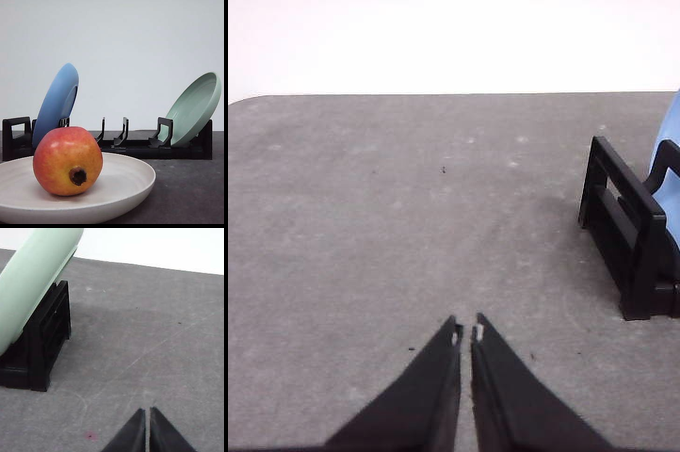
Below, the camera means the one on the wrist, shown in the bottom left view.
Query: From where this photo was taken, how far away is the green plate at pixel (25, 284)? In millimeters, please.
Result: ~220 mm.
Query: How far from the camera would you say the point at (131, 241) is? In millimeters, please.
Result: ~673 mm.
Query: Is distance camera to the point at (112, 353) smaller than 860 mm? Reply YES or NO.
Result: YES.
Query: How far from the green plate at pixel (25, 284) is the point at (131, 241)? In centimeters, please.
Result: ~50.5 cm.
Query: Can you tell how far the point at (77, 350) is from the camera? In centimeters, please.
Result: ~36.7 cm.
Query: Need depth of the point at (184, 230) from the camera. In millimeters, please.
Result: ~641 mm.
